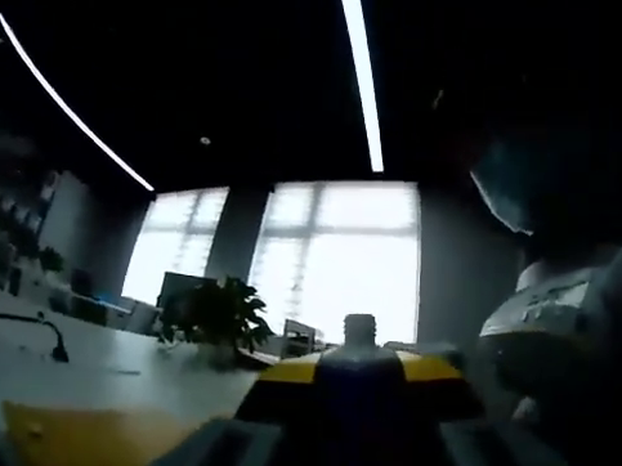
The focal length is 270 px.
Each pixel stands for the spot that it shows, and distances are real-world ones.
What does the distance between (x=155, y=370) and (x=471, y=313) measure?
8.266 ft

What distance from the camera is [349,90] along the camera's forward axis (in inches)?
93.89

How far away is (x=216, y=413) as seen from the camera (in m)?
0.37

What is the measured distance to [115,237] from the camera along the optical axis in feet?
12.49

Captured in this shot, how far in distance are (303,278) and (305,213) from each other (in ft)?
2.67

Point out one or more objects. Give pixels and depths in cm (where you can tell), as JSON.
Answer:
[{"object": "potted plant", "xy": [218, 312], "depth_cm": 99.4}, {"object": "tube", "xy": [358, 402], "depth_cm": 8.2}, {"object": "yellow small board", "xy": [76, 447]}]

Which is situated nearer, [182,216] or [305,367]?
[305,367]

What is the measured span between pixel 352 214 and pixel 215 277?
70.83 inches

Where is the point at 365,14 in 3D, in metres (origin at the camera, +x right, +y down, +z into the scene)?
(0.276, -1.364, 1.255)

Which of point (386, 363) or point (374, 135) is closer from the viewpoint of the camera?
point (386, 363)

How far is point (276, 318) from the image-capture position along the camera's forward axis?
8.973 feet

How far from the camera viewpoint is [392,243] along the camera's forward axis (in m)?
2.73

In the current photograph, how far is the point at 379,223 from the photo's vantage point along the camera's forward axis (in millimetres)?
2883

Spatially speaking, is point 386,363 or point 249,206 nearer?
point 386,363

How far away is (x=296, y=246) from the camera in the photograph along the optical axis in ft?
10.01

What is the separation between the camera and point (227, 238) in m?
3.34

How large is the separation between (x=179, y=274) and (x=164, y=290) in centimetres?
30.9

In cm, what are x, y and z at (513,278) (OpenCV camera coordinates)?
(198.0, 44.5, 210.0)
